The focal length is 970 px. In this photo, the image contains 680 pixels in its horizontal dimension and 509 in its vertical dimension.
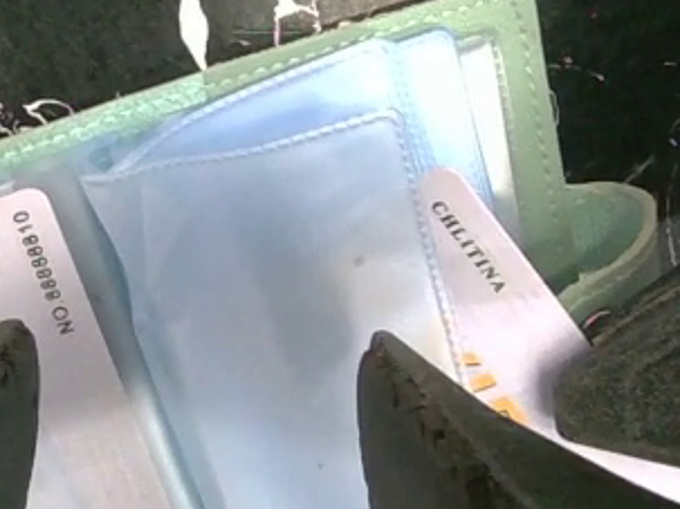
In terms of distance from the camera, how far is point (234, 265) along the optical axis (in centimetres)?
16.6

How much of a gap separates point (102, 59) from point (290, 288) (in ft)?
0.167

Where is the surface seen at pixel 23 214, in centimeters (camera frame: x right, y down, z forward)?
(-5.6, -0.7, 16.6)

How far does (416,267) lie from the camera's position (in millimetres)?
167

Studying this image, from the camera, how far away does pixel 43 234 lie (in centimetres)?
16.7

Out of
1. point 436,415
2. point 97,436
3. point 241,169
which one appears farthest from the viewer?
point 97,436

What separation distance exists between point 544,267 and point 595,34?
45 mm

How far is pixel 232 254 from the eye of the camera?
165 millimetres

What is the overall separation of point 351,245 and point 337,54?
3.2 cm

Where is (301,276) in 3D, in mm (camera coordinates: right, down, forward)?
(-7, 4, 168)

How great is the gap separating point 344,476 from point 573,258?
61 millimetres

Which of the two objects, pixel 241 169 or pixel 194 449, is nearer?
pixel 241 169

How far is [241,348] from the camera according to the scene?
0.173 m

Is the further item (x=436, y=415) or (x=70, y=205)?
(x=70, y=205)

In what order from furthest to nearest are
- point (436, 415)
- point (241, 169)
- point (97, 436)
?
point (97, 436) > point (241, 169) > point (436, 415)

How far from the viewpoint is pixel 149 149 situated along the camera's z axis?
0.161 m

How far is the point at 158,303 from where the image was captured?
0.554 ft

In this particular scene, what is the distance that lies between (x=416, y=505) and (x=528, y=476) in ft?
0.071

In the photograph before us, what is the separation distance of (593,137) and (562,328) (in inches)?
1.83

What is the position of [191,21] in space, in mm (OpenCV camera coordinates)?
(-25, -40, 162)

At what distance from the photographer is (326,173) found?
16.2cm

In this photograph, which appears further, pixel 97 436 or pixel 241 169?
pixel 97 436

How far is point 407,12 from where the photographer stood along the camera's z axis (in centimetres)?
16.8
